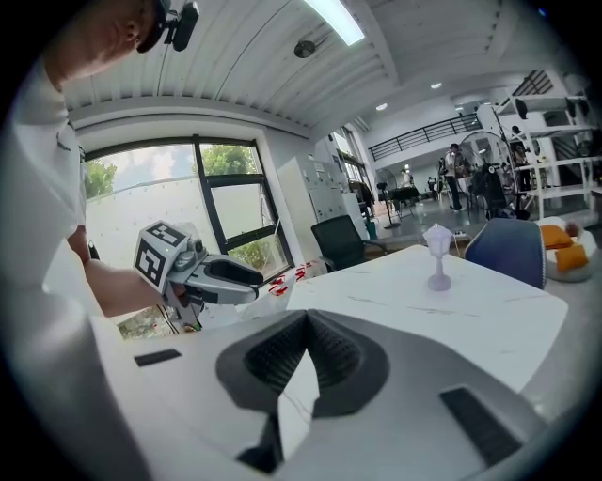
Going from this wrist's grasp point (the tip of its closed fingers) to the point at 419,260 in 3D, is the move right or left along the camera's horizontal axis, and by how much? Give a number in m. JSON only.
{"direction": "right", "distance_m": 0.488}

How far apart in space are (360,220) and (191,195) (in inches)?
107.13

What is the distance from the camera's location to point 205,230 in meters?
1.46

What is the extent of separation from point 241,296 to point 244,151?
245.2cm

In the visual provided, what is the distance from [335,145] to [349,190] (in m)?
1.45

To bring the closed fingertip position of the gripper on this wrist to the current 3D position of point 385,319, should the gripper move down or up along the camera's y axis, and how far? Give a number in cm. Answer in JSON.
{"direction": "down", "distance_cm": 15.7}

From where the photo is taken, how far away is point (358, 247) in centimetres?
147.3

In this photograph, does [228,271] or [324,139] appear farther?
[324,139]

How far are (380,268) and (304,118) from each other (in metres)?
2.92

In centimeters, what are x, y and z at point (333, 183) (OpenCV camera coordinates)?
(41.8, -87.7, 213.6)

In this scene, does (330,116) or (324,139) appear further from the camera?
(324,139)

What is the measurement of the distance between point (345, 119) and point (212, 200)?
2618 mm

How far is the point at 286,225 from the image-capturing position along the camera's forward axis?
6.923ft

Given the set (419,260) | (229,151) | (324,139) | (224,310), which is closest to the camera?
(419,260)

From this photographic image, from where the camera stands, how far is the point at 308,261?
2028 mm

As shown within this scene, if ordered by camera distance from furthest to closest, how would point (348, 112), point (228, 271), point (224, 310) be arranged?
point (348, 112) → point (224, 310) → point (228, 271)

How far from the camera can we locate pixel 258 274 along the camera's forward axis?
0.24 m

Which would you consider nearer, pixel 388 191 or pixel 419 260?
pixel 419 260

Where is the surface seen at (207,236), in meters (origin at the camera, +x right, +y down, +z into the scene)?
(-1.173, -0.031, 1.467)

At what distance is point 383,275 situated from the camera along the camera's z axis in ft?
1.71

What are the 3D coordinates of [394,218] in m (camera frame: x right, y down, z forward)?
(2.606, -0.612, 3.810)

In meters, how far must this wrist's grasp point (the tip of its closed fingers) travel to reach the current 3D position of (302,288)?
0.57

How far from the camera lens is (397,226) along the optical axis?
9.979ft

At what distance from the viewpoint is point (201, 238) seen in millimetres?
1418

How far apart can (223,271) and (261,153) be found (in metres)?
2.31

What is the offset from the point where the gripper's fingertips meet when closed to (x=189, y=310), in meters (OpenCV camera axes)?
(-0.176, 0.059, 0.063)

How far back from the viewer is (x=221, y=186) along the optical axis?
1.64m
